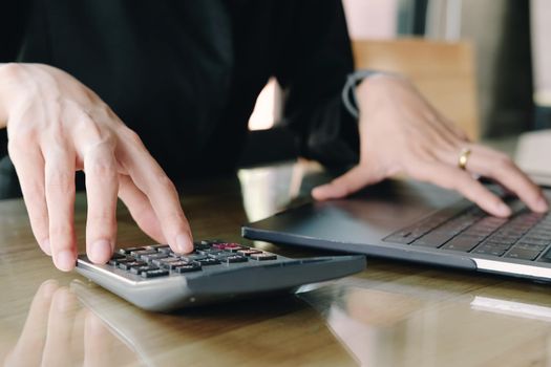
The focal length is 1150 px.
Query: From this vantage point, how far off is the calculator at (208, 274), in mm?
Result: roughly 640 mm
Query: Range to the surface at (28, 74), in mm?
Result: roughly 843 mm
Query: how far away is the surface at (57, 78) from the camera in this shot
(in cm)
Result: roughly 83.9 cm
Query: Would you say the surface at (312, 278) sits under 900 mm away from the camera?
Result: yes
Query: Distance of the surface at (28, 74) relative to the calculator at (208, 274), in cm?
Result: roughly 28.0 cm
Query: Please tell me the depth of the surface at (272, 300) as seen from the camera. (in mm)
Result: roughly 701 mm
